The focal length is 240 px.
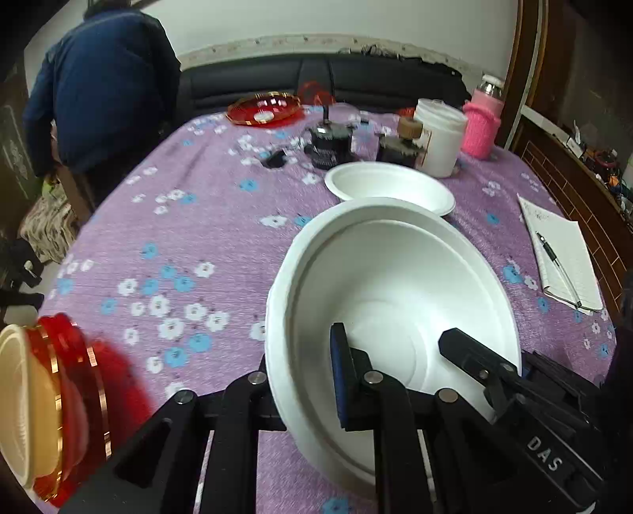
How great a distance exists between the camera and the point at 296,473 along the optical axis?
122mm

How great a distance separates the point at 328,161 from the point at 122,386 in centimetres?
35.5

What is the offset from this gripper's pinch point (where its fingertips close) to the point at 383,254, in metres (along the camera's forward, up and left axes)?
(0.006, 0.042, -0.039)

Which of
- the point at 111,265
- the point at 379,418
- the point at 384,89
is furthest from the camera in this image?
the point at 384,89

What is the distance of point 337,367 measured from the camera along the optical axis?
0.09 meters

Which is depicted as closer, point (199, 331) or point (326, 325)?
point (326, 325)

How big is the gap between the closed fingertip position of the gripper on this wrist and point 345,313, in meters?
0.02

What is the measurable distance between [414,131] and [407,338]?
0.25m

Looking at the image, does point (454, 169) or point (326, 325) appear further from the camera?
point (454, 169)

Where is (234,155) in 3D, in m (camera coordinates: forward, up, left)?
(0.354, 0.181, 0.134)

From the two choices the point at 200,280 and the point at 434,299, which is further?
the point at 200,280

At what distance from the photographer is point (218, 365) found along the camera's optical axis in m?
0.17

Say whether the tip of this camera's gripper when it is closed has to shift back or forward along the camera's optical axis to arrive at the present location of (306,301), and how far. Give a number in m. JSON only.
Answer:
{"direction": "back", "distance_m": 0.022}

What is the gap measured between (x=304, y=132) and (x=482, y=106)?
355 mm

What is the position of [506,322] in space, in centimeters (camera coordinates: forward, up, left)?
(11.4, -3.5, -11.9)

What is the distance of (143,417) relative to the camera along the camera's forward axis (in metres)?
0.13

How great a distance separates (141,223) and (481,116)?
1.949 ft

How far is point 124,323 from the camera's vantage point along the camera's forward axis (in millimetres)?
180

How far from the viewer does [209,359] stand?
0.559 ft

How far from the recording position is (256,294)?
20.7 cm

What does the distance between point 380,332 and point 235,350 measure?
11.1 cm

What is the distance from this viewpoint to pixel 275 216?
10.37 inches

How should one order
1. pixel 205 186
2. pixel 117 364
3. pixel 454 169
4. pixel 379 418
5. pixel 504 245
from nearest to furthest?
pixel 379 418 → pixel 117 364 → pixel 504 245 → pixel 205 186 → pixel 454 169

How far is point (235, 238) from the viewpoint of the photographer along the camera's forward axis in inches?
9.57

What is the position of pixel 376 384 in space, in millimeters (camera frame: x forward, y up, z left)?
(77, -41, -21)

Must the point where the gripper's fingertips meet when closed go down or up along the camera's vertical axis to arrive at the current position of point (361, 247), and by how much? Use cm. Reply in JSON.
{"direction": "up", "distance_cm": 4.5}

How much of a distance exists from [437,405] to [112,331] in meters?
0.27
